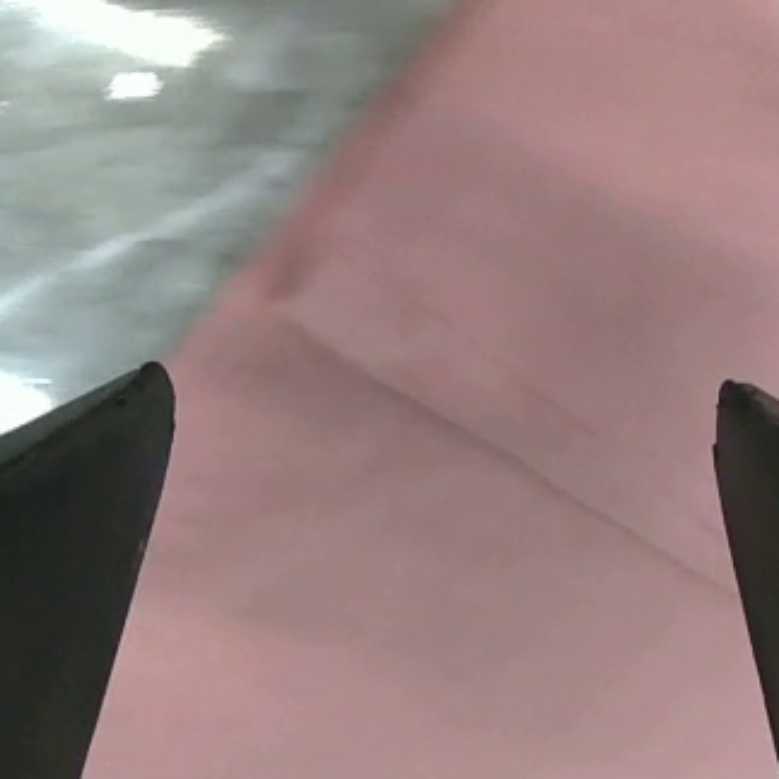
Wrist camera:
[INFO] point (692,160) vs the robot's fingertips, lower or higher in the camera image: higher
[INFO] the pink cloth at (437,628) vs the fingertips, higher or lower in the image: lower
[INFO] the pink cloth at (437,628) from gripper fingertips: 0.13 metres
